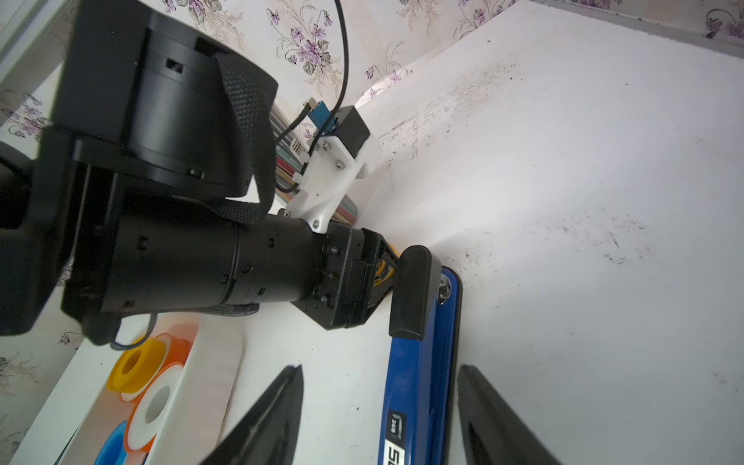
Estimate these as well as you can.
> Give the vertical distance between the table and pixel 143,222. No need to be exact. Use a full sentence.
Relative to the table, the height of pixel 143,222 is 187 millimeters.
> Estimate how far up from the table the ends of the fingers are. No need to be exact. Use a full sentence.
The fingertips are 119 millimeters off the table.
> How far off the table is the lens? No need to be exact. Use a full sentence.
The camera is 211 millimeters above the table.
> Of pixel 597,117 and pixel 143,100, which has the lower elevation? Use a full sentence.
The one that's lower is pixel 597,117.
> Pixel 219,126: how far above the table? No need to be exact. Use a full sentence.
Relative to the table, the height of pixel 219,126 is 194 millimeters.
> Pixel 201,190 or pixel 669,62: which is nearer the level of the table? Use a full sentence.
Of pixel 201,190 and pixel 669,62, pixel 669,62 is lower.
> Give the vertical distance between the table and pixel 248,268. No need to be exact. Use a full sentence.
Measured up from the table, pixel 248,268 is at 138 millimeters.
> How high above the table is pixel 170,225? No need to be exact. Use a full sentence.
Pixel 170,225 is 179 millimeters above the table.
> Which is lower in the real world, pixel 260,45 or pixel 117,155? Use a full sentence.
Of pixel 260,45 and pixel 117,155, pixel 260,45 is lower.
